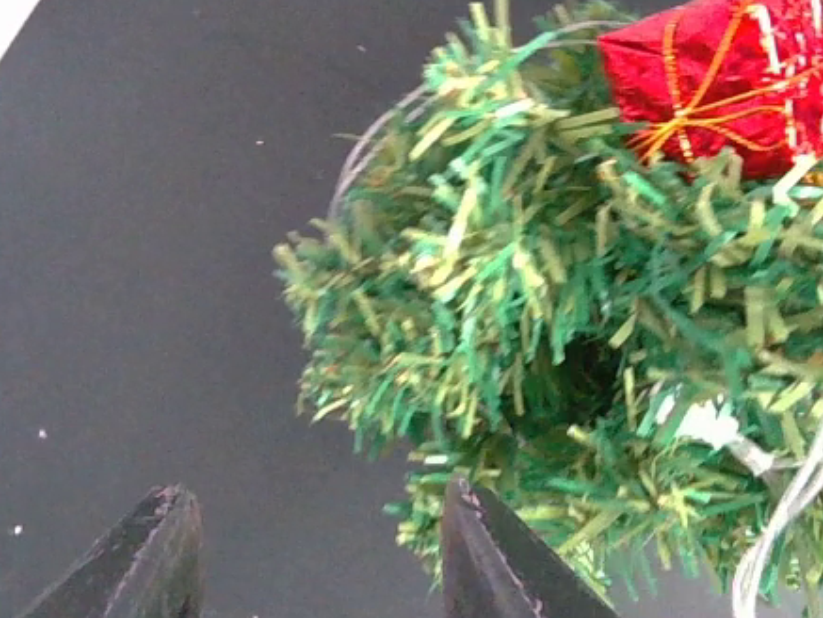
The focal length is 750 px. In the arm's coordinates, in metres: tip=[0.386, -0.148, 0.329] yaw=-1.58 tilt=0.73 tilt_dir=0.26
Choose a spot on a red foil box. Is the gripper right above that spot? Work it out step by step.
Red foil box: at (742, 68)
Where the gripper would land: (464, 477)
Error right in the picture: about 0.067 m
Error up in the picture: about 0.077 m
Picture right, in the arm's axes = (cos(yaw), sin(yaw)) = (cos(-1.58), sin(-1.58)) = (-0.009, -1.000)
Picture up, in the arm's axes = (-sin(yaw), cos(yaw)) = (1.000, -0.009)
Move = error right * picture right + error up * picture up = 0.067 * (-0.009, -1.000) + 0.077 * (1.000, -0.009) = (0.076, -0.068) m
Goal = tip + move = (0.386, -0.148) + (0.076, -0.068) = (0.462, -0.216) m
Distance to move = sqrt(0.076^2 + (-0.068)^2) = 0.102 m
Lined up (within 0.02 m)? 0.102 >= 0.02, so no
